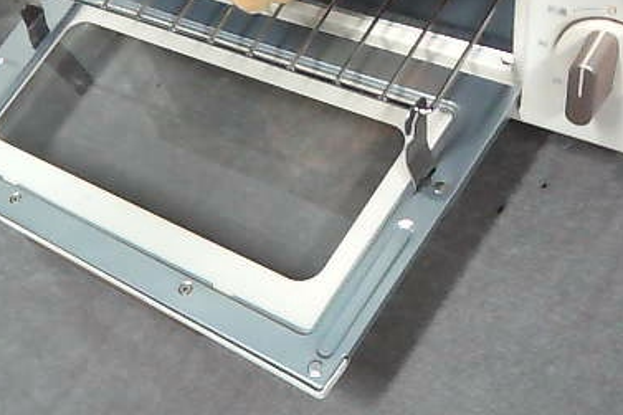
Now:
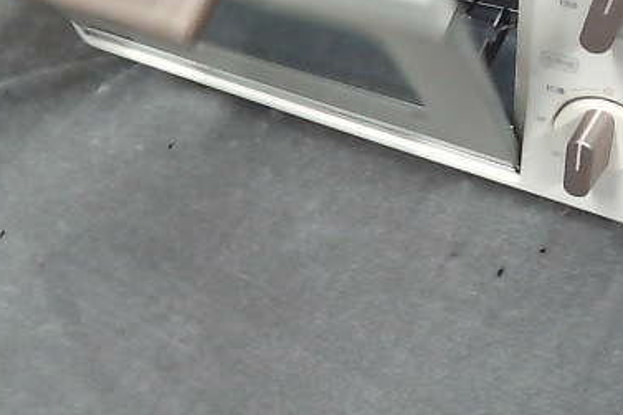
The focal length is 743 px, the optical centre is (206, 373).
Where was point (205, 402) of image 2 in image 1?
[200, 349]
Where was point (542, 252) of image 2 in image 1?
[544, 187]
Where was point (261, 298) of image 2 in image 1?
[256, 242]
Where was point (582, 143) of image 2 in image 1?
[585, 66]
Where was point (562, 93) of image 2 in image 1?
[564, 14]
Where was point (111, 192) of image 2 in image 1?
[100, 137]
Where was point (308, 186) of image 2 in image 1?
[302, 124]
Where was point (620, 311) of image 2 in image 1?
out of view
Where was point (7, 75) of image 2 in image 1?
out of view
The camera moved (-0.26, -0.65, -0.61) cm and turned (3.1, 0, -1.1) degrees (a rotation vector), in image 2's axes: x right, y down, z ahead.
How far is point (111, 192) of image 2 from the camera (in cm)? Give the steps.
In image 1: (100, 137)
Lens distortion: small
Corrected for the turn = (100, 137) rotated by (-3.1, 0, 1.1) degrees = (106, 179)
Shift in y = 179 - 192 = -13 px
Pixels from centre = 179 - 373 = -194 px
Depth = (focal length · move down - pixels from centre · move ahead) / shift = (743 · (-0.65) - (-194) · (-0.61)) / (-13) = (-482.95 - 118.34) / (-13) = -601.29 / (-13) = 46.3 cm
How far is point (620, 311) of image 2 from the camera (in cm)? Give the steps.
In image 1: out of view, so can't triangulate
Depth ≈ 33.9 cm
